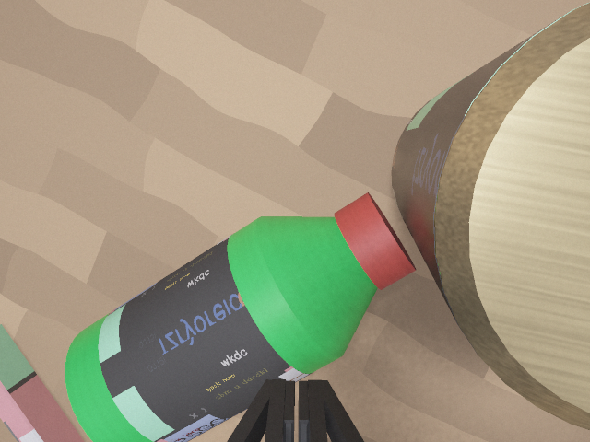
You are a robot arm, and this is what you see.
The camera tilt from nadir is 12°.
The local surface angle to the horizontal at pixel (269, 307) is 10°.
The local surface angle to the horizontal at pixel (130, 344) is 34°.
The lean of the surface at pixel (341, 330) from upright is 38°.
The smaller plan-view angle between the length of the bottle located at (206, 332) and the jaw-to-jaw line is 34°.
